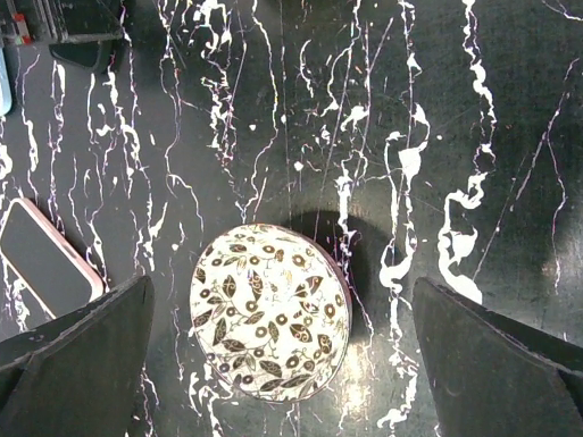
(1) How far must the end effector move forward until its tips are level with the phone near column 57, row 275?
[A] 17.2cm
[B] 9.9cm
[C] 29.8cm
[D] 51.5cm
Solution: A
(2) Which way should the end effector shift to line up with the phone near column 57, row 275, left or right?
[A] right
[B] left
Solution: B
